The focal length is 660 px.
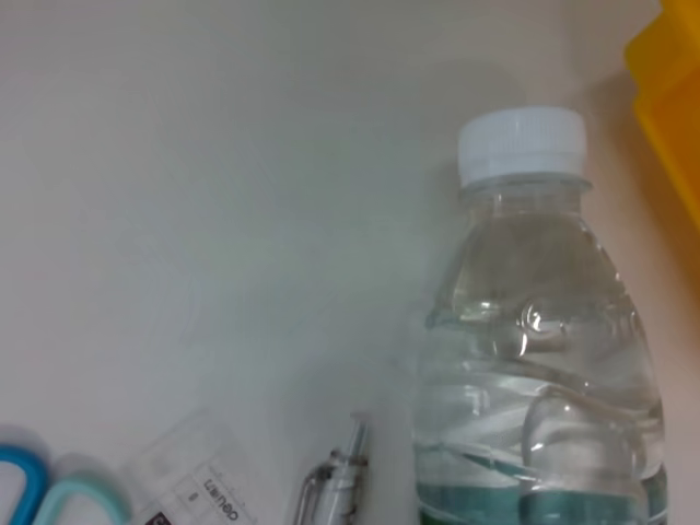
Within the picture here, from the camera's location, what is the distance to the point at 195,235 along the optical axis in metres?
0.19

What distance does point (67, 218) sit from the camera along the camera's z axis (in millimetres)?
188

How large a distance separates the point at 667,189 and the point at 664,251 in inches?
0.75

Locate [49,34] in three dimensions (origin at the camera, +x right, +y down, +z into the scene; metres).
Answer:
(-0.089, -0.067, 0.193)

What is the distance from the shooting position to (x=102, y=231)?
18.9 cm

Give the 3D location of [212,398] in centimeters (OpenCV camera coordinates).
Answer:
(-4.0, 3.8, 18.6)

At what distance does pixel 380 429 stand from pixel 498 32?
12.6cm

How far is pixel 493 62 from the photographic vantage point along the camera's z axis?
0.20 metres

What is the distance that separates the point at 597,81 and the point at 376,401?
120 millimetres

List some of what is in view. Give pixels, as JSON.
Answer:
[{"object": "bottle", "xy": [536, 362]}]

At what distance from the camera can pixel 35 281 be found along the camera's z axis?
0.19 meters

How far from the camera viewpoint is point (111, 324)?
7.33 inches

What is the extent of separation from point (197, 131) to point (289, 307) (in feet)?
0.19

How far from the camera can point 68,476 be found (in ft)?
0.59

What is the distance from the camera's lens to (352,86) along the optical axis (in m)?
0.20
